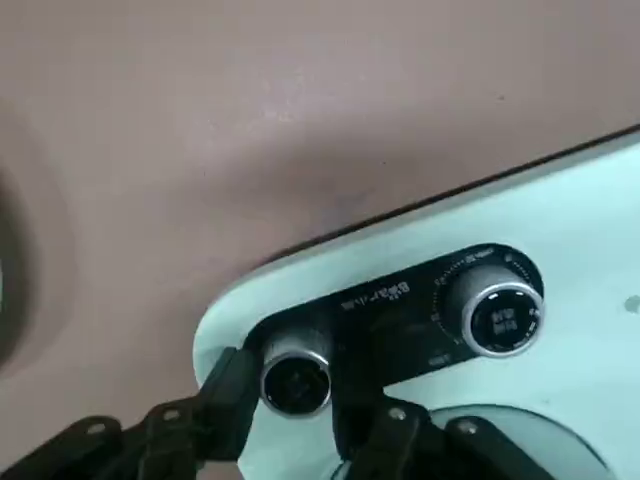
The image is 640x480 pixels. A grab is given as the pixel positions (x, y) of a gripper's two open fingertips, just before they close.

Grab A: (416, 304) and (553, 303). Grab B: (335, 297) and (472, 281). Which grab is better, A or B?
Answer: A

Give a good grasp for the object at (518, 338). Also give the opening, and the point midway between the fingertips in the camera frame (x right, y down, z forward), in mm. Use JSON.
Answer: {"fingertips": [[431, 350], [537, 257]], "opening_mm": 58, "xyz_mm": [66, 25, 160]}

